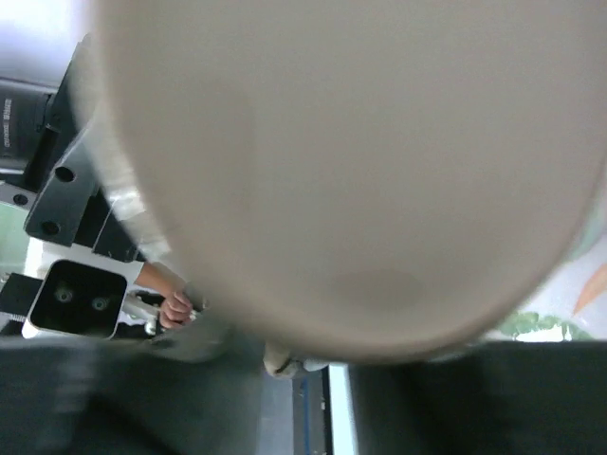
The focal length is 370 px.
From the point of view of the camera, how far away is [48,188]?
0.575ft

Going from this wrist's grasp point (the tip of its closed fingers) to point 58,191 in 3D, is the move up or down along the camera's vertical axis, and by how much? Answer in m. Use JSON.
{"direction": "up", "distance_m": 0.036}

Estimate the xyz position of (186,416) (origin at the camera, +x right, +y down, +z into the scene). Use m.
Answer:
(-0.020, 0.030, 0.059)

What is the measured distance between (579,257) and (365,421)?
11.2 cm

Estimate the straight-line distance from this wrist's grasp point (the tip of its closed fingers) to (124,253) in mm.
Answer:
111

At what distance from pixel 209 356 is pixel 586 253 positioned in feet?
0.496

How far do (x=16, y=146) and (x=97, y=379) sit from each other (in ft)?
0.784

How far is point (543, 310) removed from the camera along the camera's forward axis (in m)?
0.162

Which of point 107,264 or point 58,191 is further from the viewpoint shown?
point 107,264

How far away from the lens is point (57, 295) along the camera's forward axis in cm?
19.4

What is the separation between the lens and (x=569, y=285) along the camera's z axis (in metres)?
0.151

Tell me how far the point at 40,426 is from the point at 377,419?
3.00 inches

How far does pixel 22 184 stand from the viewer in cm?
19.5

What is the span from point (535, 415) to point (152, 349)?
5.7 centimetres

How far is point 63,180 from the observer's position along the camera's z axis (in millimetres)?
177

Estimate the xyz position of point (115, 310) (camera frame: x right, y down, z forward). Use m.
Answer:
(-0.105, 0.044, 0.201)

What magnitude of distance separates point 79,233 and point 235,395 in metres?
0.150

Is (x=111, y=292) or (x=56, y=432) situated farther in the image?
(x=111, y=292)

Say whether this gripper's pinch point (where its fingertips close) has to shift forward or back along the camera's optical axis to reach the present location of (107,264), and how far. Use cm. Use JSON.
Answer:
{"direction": "forward", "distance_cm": 5.2}

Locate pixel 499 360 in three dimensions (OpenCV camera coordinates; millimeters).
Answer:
(21, 14, 40)

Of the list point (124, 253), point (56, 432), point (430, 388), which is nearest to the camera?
point (56, 432)

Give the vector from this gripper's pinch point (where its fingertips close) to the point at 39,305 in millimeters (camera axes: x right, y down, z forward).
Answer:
(-139, 23, 41)

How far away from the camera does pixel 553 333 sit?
15.7 cm

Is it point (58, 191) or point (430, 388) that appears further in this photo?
point (58, 191)

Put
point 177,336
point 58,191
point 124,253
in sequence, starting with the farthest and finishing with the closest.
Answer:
point 124,253
point 58,191
point 177,336

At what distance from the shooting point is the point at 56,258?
0.635ft

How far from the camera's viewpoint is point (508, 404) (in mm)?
38
